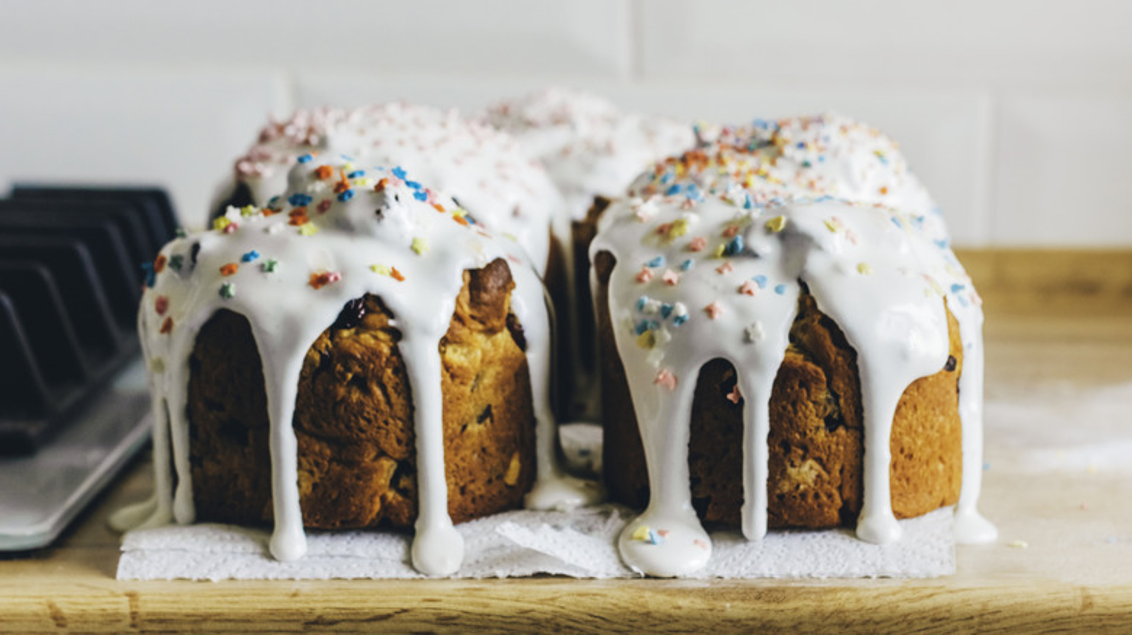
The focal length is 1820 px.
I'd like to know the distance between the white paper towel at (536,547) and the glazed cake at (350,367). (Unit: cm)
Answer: 6.9 cm
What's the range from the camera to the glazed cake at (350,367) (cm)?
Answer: Roughly 48.7 cm.
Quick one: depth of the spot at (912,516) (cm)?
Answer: Approximately 50.8 cm.
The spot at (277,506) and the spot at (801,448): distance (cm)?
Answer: I'd say 14.4 cm.
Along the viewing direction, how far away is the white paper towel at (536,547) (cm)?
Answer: Looks like 48.7 cm.
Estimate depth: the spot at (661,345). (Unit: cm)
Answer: About 49.2 cm from the camera.
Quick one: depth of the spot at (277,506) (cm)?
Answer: Estimated at 49.6 cm.
